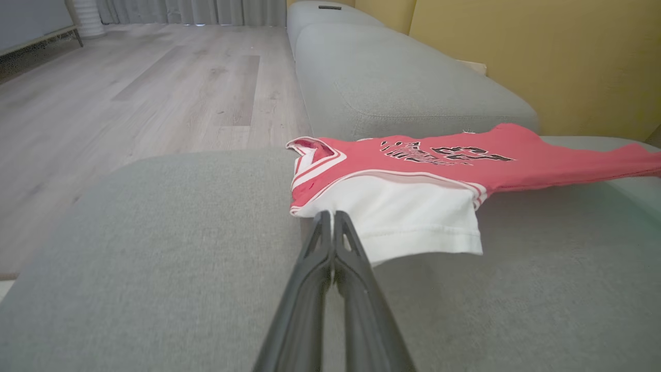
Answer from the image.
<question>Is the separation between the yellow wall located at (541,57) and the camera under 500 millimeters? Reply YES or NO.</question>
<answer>NO</answer>
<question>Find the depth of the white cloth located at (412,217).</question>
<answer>Looks like 156 millimeters.</answer>
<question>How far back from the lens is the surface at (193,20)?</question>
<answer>About 2855 millimeters from the camera.</answer>
